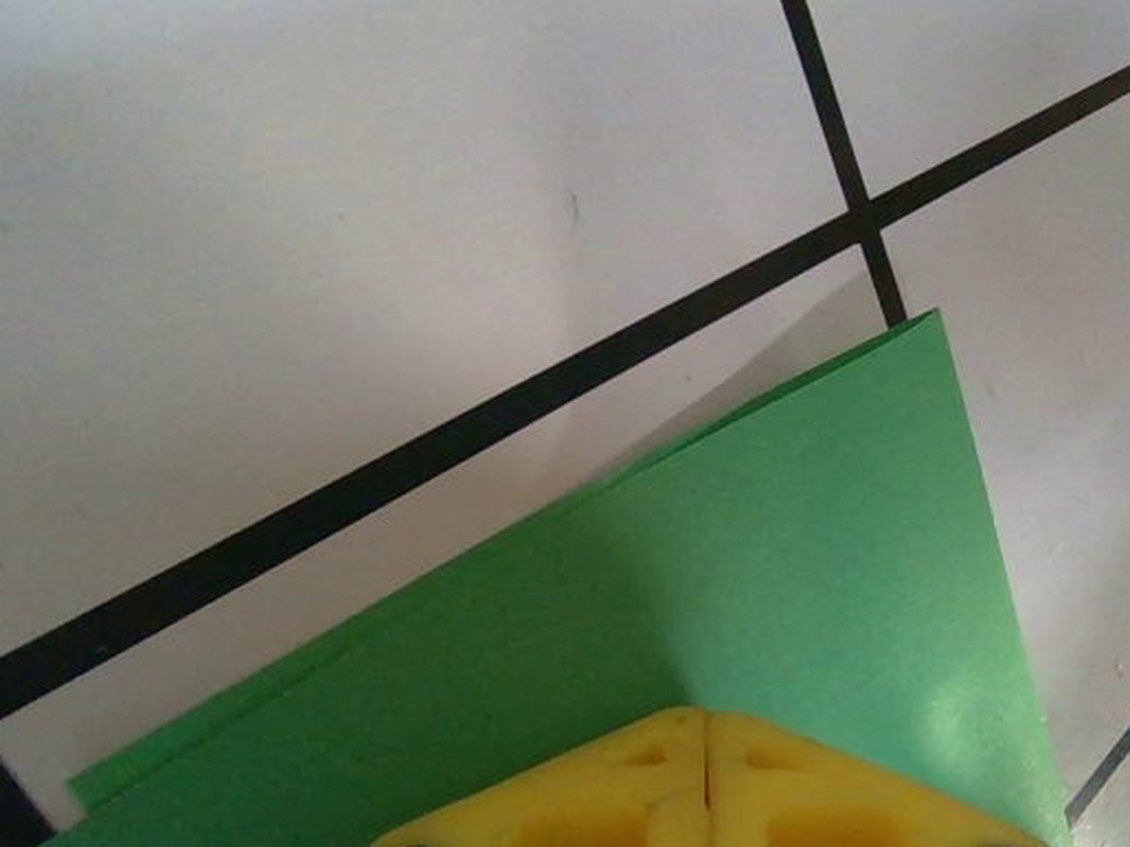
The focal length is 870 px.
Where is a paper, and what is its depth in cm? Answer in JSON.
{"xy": [797, 569], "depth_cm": 9.9}
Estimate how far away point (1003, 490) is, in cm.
12.5
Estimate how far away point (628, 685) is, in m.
0.088
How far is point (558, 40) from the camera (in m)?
0.083
